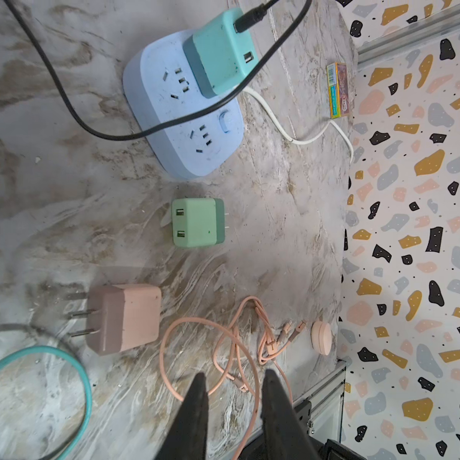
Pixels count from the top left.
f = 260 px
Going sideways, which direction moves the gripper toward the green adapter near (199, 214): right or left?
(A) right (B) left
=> B
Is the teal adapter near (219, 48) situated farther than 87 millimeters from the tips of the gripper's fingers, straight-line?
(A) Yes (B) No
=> A
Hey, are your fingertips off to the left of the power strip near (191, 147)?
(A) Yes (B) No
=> B
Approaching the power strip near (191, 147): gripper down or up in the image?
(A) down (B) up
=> B
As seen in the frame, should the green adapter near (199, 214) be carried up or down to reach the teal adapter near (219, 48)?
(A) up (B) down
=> A
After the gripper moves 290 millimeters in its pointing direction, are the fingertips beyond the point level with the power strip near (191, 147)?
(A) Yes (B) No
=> A
